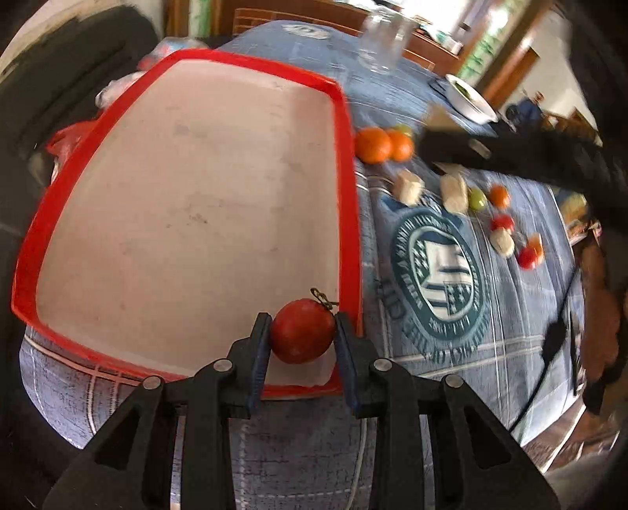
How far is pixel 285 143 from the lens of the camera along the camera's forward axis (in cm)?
19.1

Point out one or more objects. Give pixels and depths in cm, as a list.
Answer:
- red tomato [302, 330]: 10.1 cm
- red tray [349, 220]: 15.4 cm

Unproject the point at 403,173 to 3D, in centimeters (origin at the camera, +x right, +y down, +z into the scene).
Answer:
(9.0, -7.5, 19.2)

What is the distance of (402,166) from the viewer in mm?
226

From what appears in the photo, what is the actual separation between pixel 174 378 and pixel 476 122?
661 mm

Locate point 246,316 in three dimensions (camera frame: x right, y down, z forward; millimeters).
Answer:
(-31, 32, 128)

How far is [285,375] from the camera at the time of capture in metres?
0.120

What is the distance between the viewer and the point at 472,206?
0.740 feet

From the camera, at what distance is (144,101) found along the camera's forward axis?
15.8 centimetres

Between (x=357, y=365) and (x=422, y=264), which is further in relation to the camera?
(x=422, y=264)

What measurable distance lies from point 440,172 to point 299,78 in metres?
0.196

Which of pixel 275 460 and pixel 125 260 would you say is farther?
pixel 125 260

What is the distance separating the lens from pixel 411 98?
1.074 ft

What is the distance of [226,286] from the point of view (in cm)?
13.1

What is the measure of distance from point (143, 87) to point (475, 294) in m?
0.372

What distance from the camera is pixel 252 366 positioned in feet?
0.254

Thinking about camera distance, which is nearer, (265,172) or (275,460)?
(275,460)

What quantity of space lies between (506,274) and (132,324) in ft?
1.138
